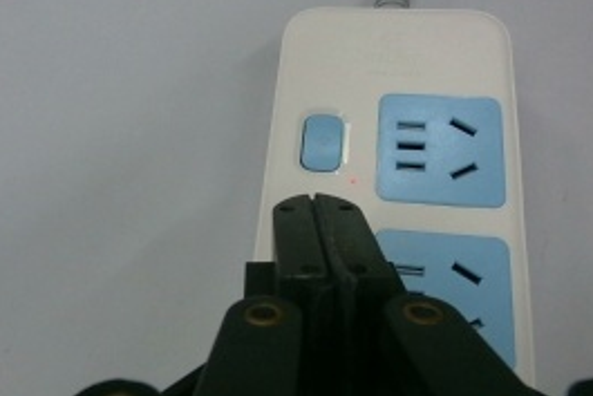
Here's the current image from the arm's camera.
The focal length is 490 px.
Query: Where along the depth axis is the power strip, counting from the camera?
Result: 141 millimeters from the camera.
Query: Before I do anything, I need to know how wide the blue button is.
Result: About 11 millimeters across.
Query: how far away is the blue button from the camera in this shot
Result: 142 millimeters or so.
